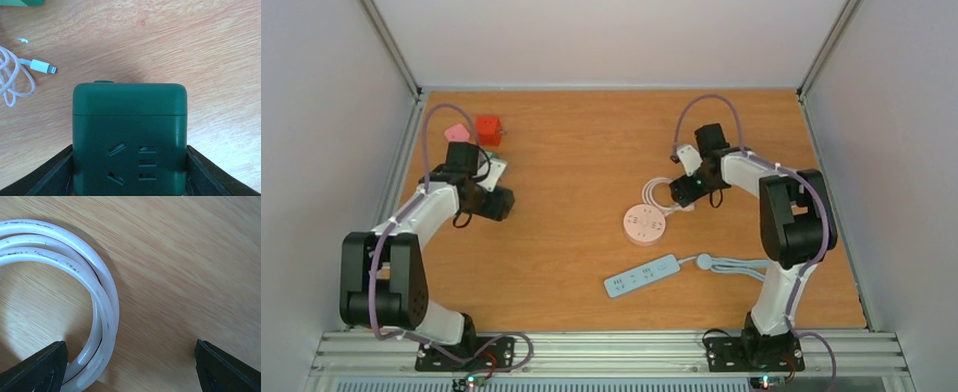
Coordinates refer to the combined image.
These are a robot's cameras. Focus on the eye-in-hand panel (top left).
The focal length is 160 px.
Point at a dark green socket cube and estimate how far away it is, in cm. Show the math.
Location: (129, 118)
Edges: (72, 138), (186, 138)
Apparent size = 186 - 72 = 114 px
Physical size ≈ 5.3 cm
Distance from the camera = focal length * physical size / apparent size = 160 * 5.3 / 114 = 7.4 cm
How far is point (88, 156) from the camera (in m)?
0.071
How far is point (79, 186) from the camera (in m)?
0.072
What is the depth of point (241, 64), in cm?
14.6
